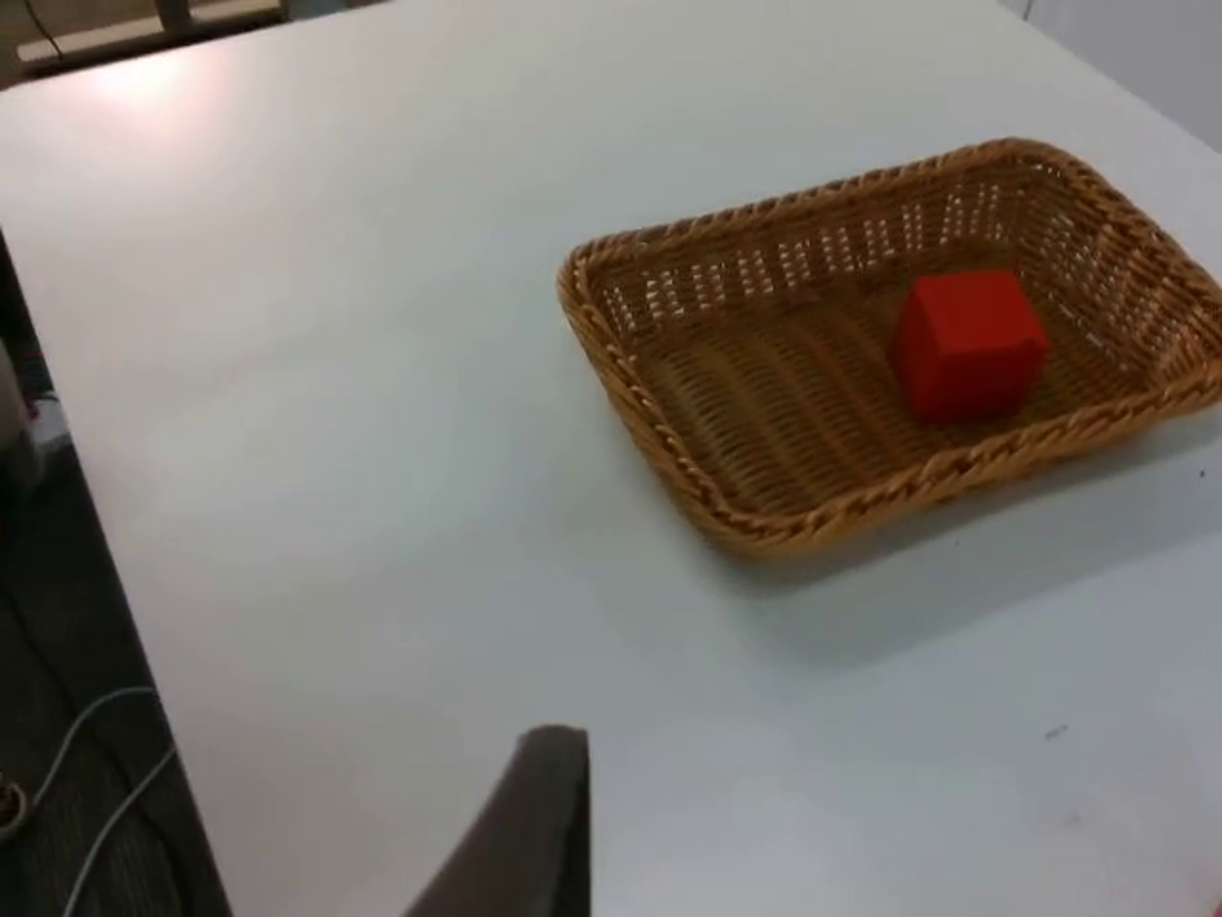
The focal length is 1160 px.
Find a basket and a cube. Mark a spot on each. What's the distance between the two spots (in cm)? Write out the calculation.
Basket: pixel (631, 392), depth: about 49.6 cm
Cube: pixel (970, 341), depth: about 51.6 cm
Difference in the image plane: about 15.2 cm
Depth difference = 51.6 - 49.6 = 2.0 cm
Distance = sqrt(difference in the image plane^2 + depth difference^2) = sqrt(15.2^2 + 2.0^2) = 15.3 cm
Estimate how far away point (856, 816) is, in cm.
44.4
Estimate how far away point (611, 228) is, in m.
0.67
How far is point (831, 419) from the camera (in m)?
0.56
